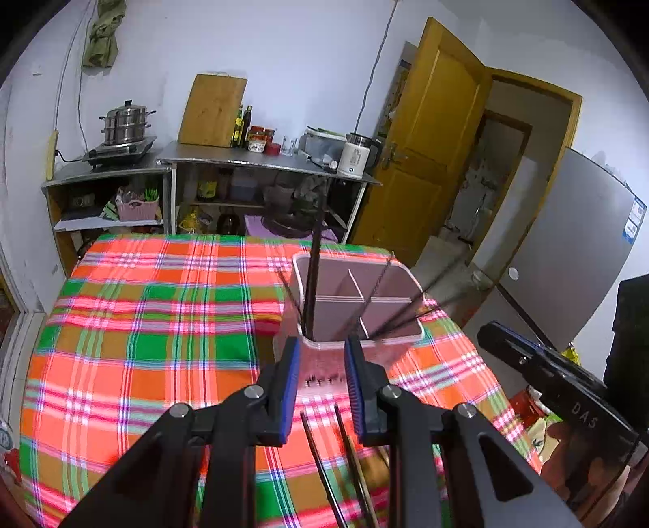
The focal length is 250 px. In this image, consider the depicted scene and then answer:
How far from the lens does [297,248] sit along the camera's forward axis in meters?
0.540

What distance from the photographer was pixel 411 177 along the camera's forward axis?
1.504 meters

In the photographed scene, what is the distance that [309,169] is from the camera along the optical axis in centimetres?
116.1

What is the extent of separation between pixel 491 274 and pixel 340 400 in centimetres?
296.3

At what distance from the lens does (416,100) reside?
3.731 feet

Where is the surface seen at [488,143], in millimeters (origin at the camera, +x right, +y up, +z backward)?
(2350, 1908, -2528)

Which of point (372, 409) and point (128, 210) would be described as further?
point (128, 210)

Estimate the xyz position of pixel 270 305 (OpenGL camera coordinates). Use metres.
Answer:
(-0.076, -0.040, -0.370)

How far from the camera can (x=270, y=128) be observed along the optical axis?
1306 millimetres

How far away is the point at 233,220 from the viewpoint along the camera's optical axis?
1495 millimetres

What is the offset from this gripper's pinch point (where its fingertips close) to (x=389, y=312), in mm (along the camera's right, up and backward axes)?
(80, -5, -153)

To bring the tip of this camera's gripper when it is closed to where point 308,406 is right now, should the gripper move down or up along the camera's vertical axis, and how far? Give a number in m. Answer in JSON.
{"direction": "down", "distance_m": 0.115}

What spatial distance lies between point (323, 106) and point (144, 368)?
5.420 ft

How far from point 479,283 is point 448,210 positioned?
1263mm

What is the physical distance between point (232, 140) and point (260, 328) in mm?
1321

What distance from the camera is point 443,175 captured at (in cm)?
160.3

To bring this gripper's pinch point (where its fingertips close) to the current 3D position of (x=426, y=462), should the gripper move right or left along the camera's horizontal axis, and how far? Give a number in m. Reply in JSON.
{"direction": "right", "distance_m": 0.027}

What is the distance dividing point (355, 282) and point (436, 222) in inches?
77.41

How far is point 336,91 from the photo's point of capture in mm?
1281

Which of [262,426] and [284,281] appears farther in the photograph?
[284,281]

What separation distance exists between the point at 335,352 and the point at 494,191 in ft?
13.839

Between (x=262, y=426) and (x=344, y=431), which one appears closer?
(x=262, y=426)

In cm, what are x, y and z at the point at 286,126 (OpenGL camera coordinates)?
(-21.2, 95.0, -133.8)

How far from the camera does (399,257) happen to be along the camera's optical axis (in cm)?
201.7

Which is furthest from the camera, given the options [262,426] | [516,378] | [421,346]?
[516,378]

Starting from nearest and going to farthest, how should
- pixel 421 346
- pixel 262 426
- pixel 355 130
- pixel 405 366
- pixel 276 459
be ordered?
1. pixel 262 426
2. pixel 276 459
3. pixel 405 366
4. pixel 421 346
5. pixel 355 130

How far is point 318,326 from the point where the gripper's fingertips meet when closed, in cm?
12.7
